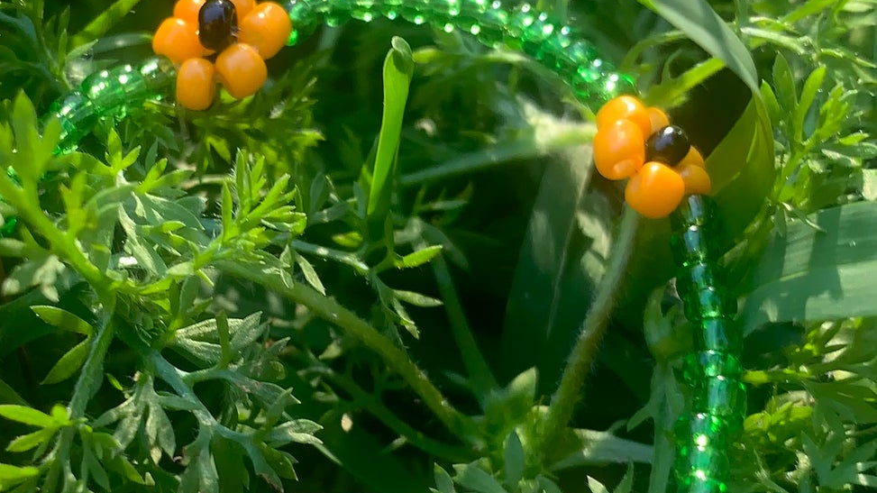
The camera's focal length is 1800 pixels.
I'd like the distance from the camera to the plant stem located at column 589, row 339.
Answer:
Around 11.7 cm
